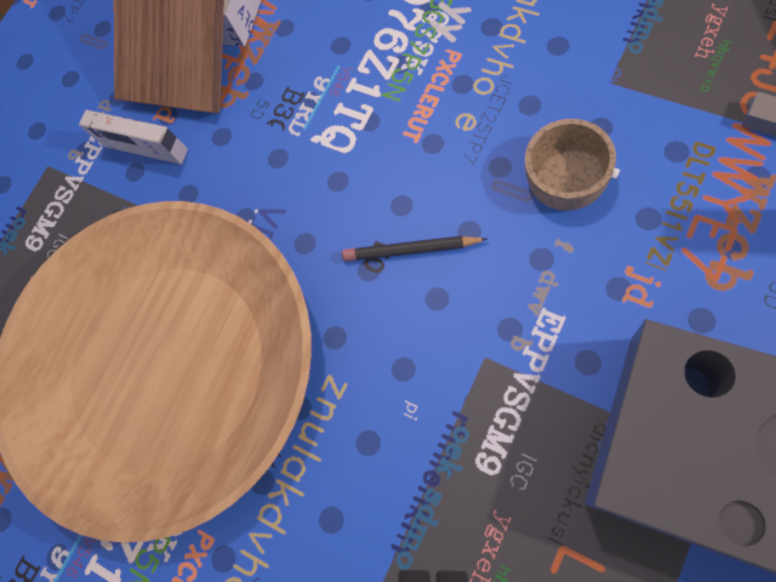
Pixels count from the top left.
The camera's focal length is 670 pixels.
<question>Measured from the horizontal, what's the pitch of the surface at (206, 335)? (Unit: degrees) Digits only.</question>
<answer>0</answer>
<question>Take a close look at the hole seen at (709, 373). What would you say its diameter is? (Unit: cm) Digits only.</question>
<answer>2.2</answer>
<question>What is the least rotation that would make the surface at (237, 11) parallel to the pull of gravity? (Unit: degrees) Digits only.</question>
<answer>0</answer>
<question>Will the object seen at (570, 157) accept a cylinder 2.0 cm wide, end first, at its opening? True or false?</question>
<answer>True</answer>
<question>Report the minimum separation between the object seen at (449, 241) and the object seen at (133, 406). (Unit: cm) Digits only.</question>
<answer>3.4</answer>
